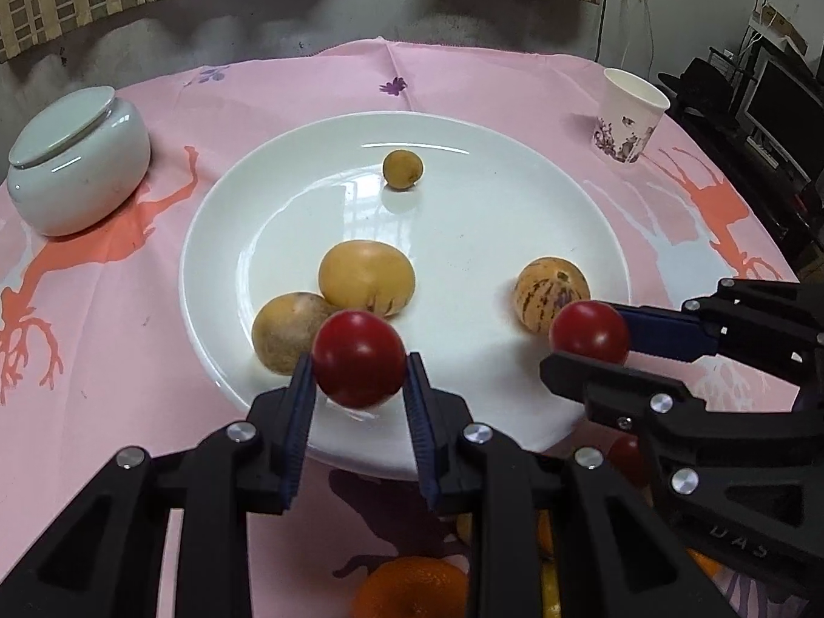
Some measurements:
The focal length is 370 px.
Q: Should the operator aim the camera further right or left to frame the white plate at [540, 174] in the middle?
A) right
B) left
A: A)
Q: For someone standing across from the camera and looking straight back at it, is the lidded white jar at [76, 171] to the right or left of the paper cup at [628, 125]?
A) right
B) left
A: A)
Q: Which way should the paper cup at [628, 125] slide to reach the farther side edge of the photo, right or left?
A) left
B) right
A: A)
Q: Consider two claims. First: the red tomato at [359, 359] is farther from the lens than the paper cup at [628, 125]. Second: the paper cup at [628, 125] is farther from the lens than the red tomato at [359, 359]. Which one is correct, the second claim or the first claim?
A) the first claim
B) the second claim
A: B)
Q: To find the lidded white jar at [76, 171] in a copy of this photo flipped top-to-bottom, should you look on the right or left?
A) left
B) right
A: A)
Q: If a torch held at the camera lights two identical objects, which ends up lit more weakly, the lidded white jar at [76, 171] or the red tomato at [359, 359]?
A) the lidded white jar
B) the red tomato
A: A)
